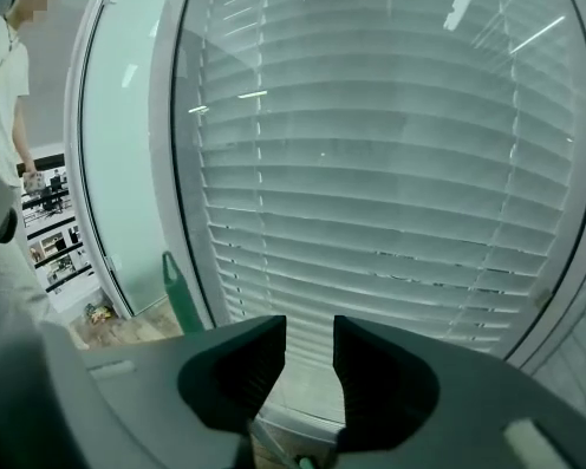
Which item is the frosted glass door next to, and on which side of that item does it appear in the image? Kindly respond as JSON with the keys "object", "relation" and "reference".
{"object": "frosted glass door", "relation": "to the left of", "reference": "window with blinds"}

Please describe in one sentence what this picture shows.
A wrist-level view shows a gripper with two dark fingers in front of a glass panel with closed horizontal blinds, with a frosted glass door and a partly visible person in light clothing to the left.

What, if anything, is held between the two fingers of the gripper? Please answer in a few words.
Nothing; the fingers are apart.

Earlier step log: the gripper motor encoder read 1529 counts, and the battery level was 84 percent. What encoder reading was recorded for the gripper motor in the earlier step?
The gripper motor encoder read 1529 counts.

From the camera, how far is the slatted blinds at pixel x=404, y=171? Report lengths in meters.
Roughly 0.110m.

